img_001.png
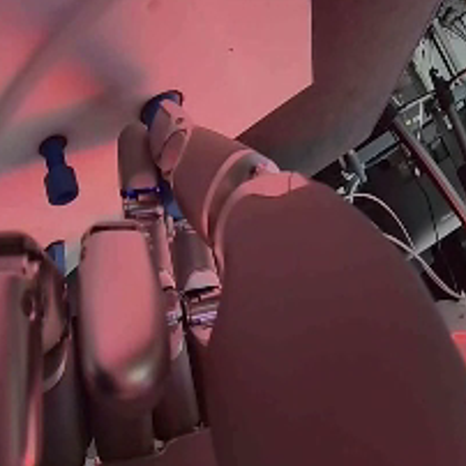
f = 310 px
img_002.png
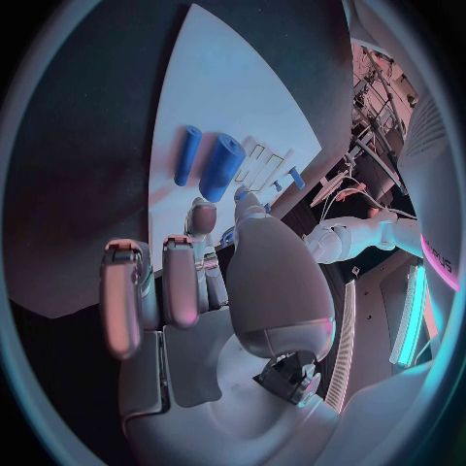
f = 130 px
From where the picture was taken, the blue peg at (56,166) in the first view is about 11 centimeters away.
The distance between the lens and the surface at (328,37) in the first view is 18 centimeters.
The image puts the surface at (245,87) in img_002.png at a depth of 9 centimeters.
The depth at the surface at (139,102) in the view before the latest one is 13 centimeters.
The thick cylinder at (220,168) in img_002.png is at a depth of 12 centimeters.
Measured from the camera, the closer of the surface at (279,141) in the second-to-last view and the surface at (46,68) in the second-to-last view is the surface at (46,68) in the second-to-last view.
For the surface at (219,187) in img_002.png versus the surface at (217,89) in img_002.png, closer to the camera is the surface at (217,89) in img_002.png.
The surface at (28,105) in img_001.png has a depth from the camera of 9 centimeters.
